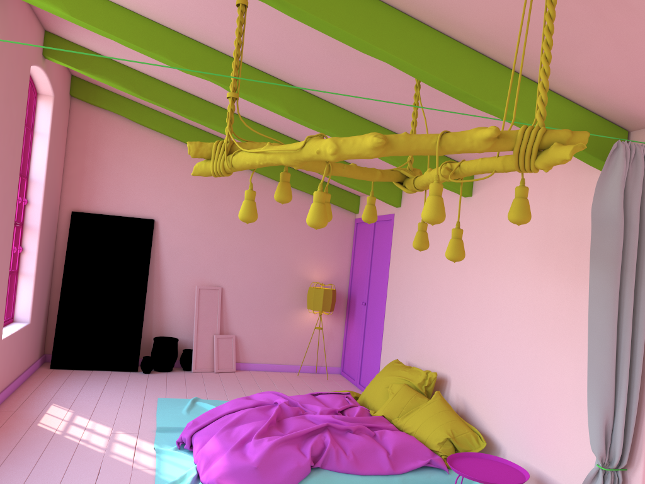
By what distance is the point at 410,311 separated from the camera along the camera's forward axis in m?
6.81

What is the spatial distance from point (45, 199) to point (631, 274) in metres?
6.61

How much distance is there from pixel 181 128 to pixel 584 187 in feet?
19.7

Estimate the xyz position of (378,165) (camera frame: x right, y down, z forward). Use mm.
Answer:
(690, -1016, 6840)

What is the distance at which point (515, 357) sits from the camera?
472 centimetres

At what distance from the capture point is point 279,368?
890 centimetres

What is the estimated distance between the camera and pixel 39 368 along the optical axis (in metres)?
7.60

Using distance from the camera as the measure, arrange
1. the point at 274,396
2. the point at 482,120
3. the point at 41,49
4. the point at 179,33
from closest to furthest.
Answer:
the point at 482,120, the point at 179,33, the point at 274,396, the point at 41,49

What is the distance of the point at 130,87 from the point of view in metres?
6.53

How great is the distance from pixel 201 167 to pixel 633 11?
2.26 metres

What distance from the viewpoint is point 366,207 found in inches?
140

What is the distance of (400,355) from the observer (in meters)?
6.98

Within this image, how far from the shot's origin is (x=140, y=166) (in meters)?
8.34

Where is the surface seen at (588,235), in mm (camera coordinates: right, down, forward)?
(1920, -94, 4030)

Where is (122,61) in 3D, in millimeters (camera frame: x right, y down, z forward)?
(-2291, -2141, 6398)

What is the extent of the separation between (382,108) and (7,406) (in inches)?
194

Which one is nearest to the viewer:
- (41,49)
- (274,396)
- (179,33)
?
(179,33)

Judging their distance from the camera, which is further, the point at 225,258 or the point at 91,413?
the point at 225,258

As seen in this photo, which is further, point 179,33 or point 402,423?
point 402,423

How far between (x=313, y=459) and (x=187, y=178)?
17.3 feet

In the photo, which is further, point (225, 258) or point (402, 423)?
point (225, 258)

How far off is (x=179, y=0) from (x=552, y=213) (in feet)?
11.0

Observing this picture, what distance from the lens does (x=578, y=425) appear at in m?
3.94
